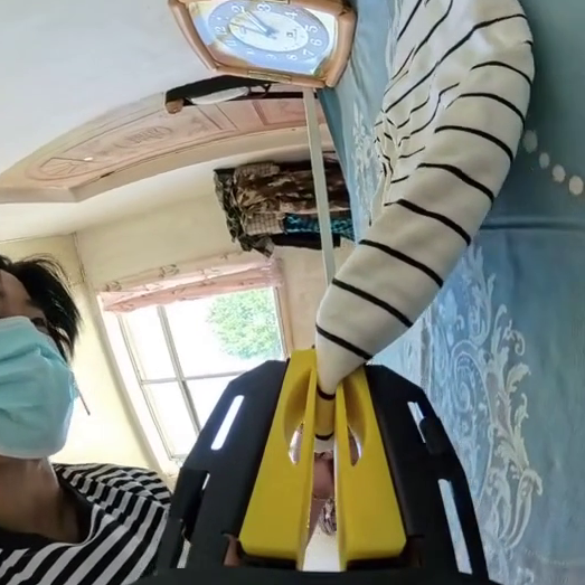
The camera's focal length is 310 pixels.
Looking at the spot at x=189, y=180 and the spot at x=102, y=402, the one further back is the spot at x=102, y=402.
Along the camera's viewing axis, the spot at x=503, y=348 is 0.24 metres out.
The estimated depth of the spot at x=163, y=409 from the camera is 4.38 metres.
